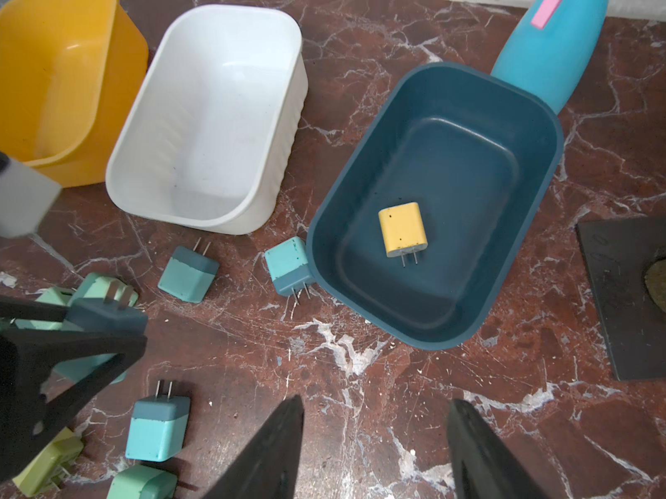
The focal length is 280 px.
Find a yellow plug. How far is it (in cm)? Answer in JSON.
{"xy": [403, 231], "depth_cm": 27.9}
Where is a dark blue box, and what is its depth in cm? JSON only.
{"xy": [450, 173], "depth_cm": 31.9}
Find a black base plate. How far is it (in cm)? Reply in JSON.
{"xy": [628, 333], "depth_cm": 26.7}
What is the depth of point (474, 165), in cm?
31.9
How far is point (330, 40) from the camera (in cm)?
38.4
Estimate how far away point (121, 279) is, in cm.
32.3
